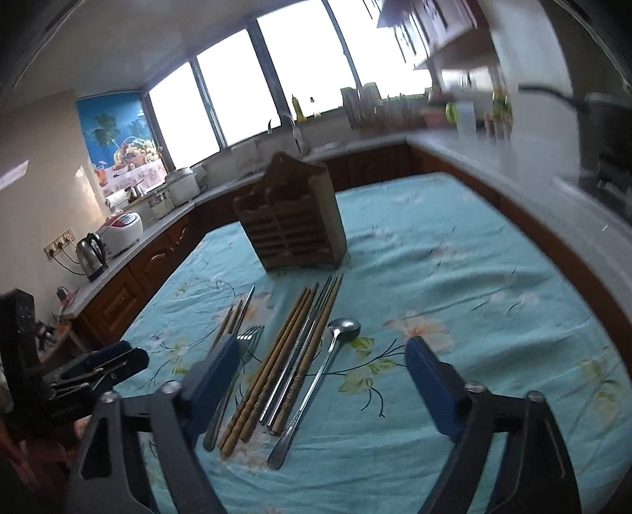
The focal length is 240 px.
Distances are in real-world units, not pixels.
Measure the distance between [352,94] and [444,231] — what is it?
57.62 inches

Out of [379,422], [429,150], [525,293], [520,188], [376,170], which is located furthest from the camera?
[376,170]

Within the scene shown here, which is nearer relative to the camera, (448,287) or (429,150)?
(448,287)

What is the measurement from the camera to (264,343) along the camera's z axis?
0.948 feet

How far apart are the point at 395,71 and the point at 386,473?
2.228 meters

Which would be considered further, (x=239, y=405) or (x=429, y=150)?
(x=429, y=150)

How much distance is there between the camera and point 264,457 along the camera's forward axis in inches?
6.34

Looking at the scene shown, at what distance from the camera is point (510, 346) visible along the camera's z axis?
0.536ft

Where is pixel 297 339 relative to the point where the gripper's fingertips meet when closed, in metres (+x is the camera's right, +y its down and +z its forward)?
(-0.029, 0.043, 0.146)

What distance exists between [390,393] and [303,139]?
177.0 cm

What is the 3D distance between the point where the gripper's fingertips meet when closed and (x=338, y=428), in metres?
0.103

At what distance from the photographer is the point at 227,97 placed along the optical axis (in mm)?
1672

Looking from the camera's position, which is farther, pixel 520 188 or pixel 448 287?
pixel 520 188

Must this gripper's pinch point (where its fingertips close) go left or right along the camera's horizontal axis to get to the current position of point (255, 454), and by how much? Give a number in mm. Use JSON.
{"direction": "left", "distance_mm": 59}

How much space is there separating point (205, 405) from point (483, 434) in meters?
0.087

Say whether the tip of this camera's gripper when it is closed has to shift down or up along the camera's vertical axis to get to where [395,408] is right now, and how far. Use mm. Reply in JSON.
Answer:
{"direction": "down", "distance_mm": 75}

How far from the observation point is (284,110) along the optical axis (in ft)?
5.578

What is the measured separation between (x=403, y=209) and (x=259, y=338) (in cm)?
37.6

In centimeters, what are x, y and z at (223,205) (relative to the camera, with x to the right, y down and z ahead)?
(-64.2, -43.4, 147.2)

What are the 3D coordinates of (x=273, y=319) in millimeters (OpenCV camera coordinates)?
(-65, 66, 323)

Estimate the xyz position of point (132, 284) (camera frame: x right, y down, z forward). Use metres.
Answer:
(-0.942, 0.068, 0.951)

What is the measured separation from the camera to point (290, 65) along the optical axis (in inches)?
58.16

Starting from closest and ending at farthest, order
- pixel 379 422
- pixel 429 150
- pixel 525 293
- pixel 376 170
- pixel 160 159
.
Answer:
pixel 379 422 → pixel 525 293 → pixel 429 150 → pixel 376 170 → pixel 160 159

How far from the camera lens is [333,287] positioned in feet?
1.112

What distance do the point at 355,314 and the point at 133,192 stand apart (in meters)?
2.150

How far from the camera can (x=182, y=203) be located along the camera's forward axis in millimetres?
1731

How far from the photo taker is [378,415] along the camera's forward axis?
169 mm
